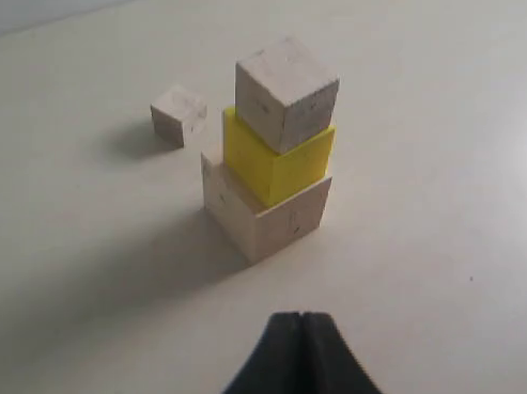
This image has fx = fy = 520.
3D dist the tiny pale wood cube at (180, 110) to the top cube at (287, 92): 0.218 m.
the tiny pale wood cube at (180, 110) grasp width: 0.058 m.
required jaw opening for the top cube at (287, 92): 0.070 m.
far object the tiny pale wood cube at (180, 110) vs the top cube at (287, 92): The tiny pale wood cube.
